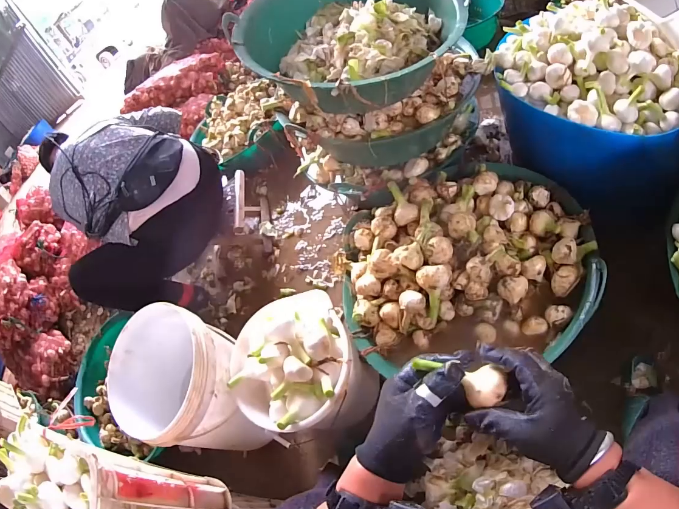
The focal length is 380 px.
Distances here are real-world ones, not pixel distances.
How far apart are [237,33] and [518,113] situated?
695 mm

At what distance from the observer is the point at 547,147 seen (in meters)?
0.697

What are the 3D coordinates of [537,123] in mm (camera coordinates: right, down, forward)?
(426, -278, 692)

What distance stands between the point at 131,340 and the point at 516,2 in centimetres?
220.9

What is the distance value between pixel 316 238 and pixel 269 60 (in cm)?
57.5

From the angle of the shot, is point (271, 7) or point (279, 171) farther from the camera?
point (279, 171)

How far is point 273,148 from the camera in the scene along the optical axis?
1.432m

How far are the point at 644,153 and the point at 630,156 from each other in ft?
0.143

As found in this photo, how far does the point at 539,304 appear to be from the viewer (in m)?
0.669

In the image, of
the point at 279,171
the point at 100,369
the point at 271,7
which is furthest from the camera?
the point at 279,171

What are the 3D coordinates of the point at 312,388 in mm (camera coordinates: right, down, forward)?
(-51, 245, 653)

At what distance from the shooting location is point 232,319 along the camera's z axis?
114.0 centimetres

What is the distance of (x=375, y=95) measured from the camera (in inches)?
26.99

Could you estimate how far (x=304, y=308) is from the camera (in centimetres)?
77.4

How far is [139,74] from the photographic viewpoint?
2.218m

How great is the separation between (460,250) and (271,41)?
2.406ft

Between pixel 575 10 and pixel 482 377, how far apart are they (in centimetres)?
95.1

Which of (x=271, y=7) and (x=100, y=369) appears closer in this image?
(x=271, y=7)

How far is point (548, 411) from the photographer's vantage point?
0.864ft

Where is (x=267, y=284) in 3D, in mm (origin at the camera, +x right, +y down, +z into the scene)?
(-235, 100, 1204)

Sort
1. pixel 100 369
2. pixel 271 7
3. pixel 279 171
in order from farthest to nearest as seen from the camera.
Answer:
pixel 279 171, pixel 100 369, pixel 271 7

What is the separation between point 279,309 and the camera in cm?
81.4
